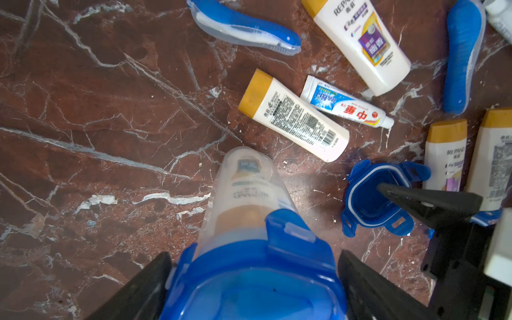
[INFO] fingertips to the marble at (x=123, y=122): 19.5cm
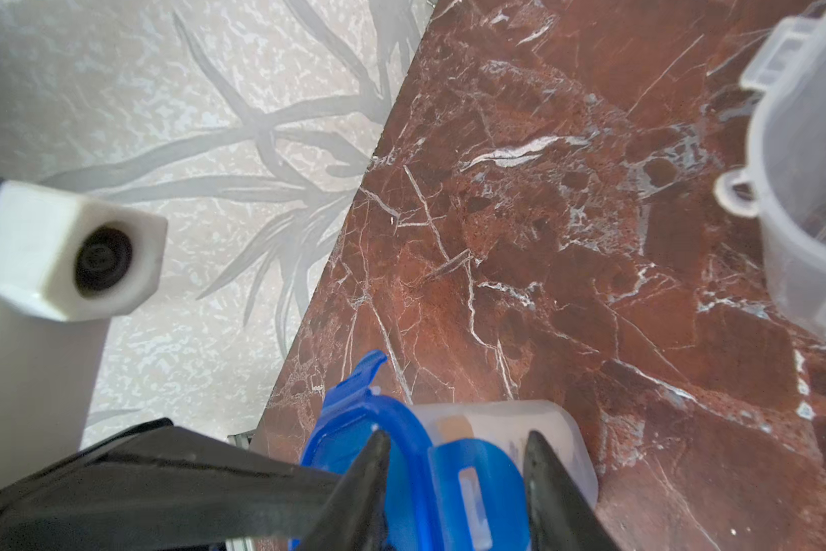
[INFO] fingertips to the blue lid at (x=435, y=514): 2.3cm
